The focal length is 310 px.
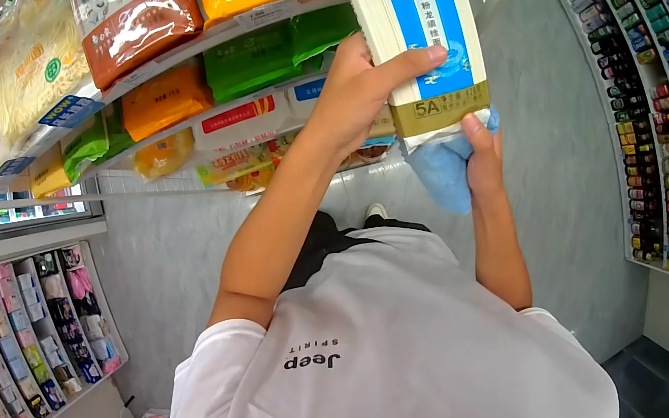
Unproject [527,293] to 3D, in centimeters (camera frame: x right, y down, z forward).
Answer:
(28.6, 11.9, 38.2)

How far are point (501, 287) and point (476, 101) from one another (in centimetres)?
25.7

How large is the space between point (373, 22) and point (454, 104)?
93 mm

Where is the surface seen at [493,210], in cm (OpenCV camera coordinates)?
(18.2, 0.0, 32.3)

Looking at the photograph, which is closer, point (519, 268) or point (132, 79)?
point (132, 79)

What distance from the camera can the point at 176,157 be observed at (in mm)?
674

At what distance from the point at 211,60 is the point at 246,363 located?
1.161 feet

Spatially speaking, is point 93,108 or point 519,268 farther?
point 519,268

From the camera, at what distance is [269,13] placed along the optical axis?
22.2 centimetres

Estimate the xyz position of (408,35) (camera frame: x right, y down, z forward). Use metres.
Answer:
(0.057, -0.130, 0.204)

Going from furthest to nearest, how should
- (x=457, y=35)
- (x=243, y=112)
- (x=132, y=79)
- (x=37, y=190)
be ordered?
1. (x=243, y=112)
2. (x=37, y=190)
3. (x=132, y=79)
4. (x=457, y=35)

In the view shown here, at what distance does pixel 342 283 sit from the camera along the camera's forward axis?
396mm

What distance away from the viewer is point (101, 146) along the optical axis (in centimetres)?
33.5

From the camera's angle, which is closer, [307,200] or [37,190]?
[307,200]

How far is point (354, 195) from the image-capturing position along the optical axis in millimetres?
1539

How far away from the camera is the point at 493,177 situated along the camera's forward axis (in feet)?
0.927

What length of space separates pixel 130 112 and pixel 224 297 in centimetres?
28.4

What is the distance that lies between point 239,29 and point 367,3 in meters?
0.117

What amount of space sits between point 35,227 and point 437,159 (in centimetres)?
203.3

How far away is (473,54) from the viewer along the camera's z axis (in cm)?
21.4

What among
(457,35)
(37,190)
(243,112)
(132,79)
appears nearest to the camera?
(457,35)

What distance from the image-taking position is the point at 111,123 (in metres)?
0.359

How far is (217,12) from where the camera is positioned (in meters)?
0.204
